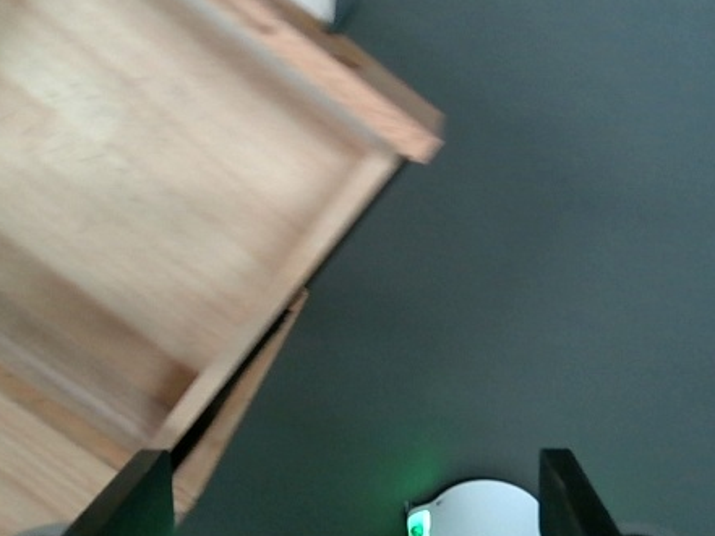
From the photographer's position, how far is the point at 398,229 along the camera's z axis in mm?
630

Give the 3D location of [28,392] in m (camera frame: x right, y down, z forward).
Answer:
(-0.176, 0.067, 0.343)

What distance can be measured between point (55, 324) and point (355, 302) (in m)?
0.33

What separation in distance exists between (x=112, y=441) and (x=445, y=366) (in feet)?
1.33

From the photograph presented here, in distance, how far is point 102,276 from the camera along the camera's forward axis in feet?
1.26

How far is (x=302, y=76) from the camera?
0.27 m

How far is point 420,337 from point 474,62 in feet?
0.94

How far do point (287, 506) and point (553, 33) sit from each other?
0.61 metres

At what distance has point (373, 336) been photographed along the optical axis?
678 millimetres

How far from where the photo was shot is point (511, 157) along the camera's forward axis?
0.59 m

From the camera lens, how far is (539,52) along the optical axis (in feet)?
1.81

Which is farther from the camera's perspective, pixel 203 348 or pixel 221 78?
pixel 203 348

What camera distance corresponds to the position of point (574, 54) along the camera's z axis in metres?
0.55

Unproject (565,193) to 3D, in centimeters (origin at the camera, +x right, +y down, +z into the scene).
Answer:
(20.1, -7.2, 59.4)

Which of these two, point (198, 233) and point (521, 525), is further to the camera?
point (521, 525)

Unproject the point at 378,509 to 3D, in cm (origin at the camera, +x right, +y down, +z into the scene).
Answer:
(2.6, 29.2, 76.3)

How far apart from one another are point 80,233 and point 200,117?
104 mm

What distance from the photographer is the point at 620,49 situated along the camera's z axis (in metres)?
0.54

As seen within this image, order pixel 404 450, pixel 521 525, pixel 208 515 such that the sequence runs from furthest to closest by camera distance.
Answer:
pixel 208 515
pixel 404 450
pixel 521 525

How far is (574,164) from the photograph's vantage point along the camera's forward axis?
0.58 m

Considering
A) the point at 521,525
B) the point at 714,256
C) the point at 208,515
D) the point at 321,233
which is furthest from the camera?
the point at 208,515

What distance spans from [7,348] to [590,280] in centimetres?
50.8

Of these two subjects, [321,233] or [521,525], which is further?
[521,525]
